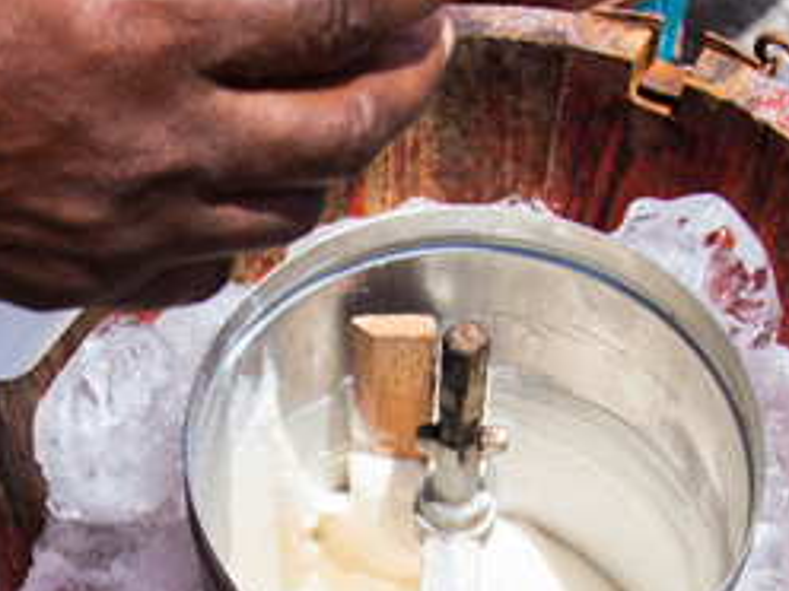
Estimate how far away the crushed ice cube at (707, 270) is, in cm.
79.3
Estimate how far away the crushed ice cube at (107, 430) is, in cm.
78.0
